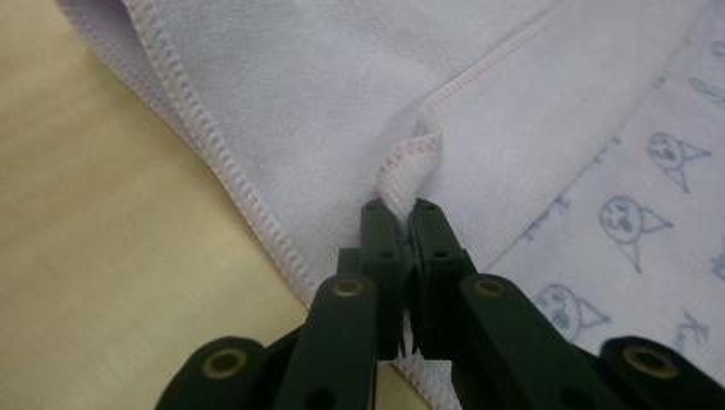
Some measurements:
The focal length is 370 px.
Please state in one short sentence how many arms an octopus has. An octopus has eight arms.
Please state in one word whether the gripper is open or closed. Closed
Give me the range from the camera to the stitched hem at pixel 407,166. Roughly is fine. Reply in plain English. The depth is 115 mm.
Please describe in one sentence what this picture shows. A dark gripper pinches the stitched edge of a pale cloth, part of which bears blue line drawings, on a light wood-toned surface.
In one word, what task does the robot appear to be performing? Folding
